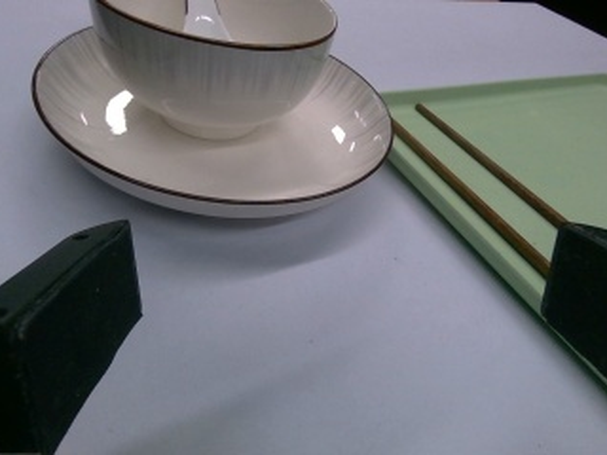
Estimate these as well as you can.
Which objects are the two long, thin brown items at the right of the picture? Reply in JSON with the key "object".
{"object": "chopsticks"}
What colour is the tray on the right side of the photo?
The tray is light green.
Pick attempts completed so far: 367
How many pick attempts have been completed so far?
So far, 367 pick attempts have been completed.
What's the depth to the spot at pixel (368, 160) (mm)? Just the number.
216
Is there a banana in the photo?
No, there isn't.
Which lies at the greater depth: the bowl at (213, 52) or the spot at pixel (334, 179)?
spot at pixel (334, 179)
